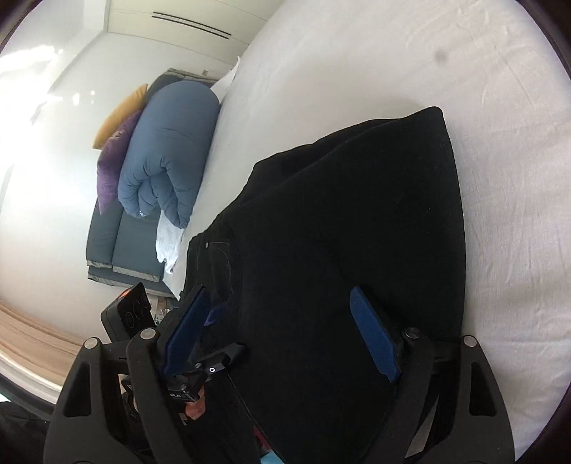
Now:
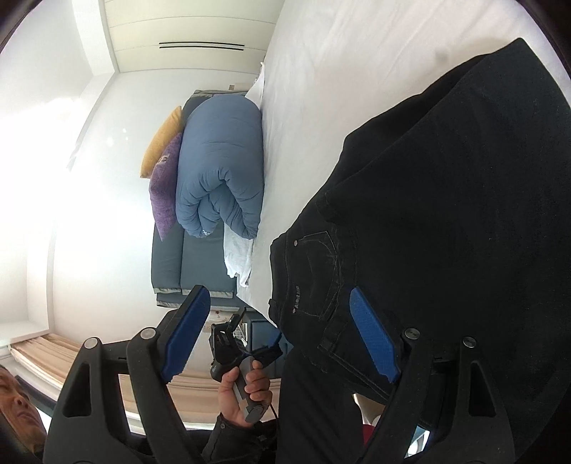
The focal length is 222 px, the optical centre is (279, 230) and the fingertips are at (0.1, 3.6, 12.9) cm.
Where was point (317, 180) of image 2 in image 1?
[234, 191]
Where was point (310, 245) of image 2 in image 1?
[213, 252]
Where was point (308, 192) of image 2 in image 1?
[225, 199]
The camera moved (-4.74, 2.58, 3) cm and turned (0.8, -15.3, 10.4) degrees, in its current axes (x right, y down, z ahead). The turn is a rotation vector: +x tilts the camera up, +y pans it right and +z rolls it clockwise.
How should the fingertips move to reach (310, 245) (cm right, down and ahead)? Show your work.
Match in image 1: (213, 252)
Lens distortion: too large to triangulate
Depth ≈ 26.4 cm
Right of the camera = (x - centre x) × depth / focal length = (310 - 279) × 26.4 / 222 = 3.7 cm
Down from the camera = (y - centre y) × depth / focal length = (245 - 230) × 26.4 / 222 = 1.8 cm
Offset = (right, down, depth) - fingertips = (3.7, 1.8, 26.4) - (0.1, 3.6, 12.9) = (3.6, -1.8, 13.5) cm
If I closed now, would that point be between the fingertips? no
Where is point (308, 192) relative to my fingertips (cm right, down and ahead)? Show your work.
Match in image 1: (225, 199)
Lens distortion: too large to triangulate
Depth ≈ 37.0 cm
Right of the camera ≈ 5.0 cm
Down from the camera ≈ -6.4 cm
Offset = (right, down, depth) - fingertips = (5.0, -6.4, 37.0) - (0.1, 3.6, 12.9) = (4.9, -10.0, 24.1) cm
If I closed now, would that point be between the fingertips? no
